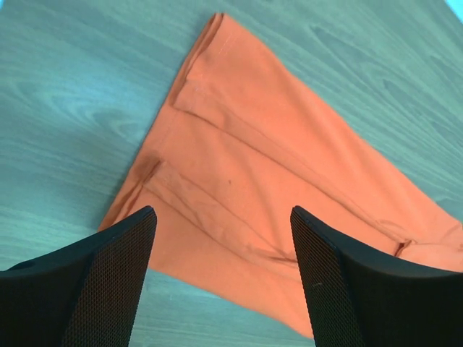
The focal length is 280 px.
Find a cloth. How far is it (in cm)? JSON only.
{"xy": [243, 144], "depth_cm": 27.4}
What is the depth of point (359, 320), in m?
0.07
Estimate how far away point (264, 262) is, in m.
0.30
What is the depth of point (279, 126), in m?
0.29
